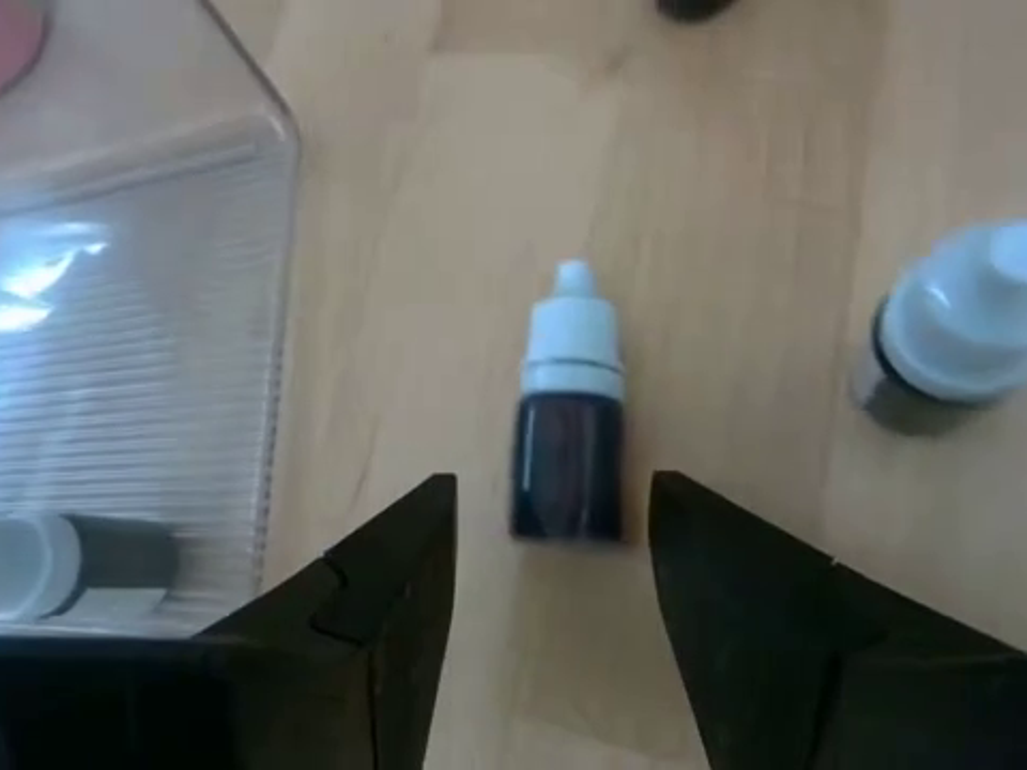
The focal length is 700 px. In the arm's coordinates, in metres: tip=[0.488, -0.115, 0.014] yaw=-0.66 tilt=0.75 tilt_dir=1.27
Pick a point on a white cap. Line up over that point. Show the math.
White cap: pixel (574, 364)
Where the gripper would land: (556, 513)
Error right in the image ≈ 0.005 m
Error up in the image ≈ 0.023 m
Image right, in the arm's axes = (cos(yaw), sin(yaw)) = (cos(-0.66), sin(-0.66)) = (0.790, -0.613)
Image up, in the arm's axes = (-sin(yaw), cos(yaw)) = (0.613, 0.790)
Move = error right × image right + error up × image up = 0.005 × (0.790, -0.613) + 0.023 × (0.613, 0.790) = (0.018, 0.015) m
New position = tip + move = (0.488, -0.115) + (0.018, 0.015) = (0.506, -0.100) m
Distance to move = √(0.018² + 0.015²) = 0.023 m
Already lined up (within 0.02 m)? 0.023 ≥ 0.02, so no
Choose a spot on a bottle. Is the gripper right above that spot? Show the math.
Bottle: pixel (568, 426)
Where the gripper would land: (556, 513)
Error right in the image ≈ 0.004 m
Error up in the image ≈ 0.012 m
Image right, in the arm's axes = (cos(yaw), sin(yaw)) = (cos(-0.66), sin(-0.66)) = (0.790, -0.613)
Image up, in the arm's axes = (-sin(yaw), cos(yaw)) = (0.613, 0.790)
Move = error right × image right + error up × image up = 0.004 × (0.790, -0.613) + 0.012 × (0.613, 0.790) = (0.011, 0.007) m
New position = tip + move = (0.488, -0.115) + (0.011, 0.007) = (0.499, -0.108) m
Distance to move = √(0.011² + 0.007²) = 0.013 m
Lined up (within 0.02 m)? 0.013 < 0.02, so yes
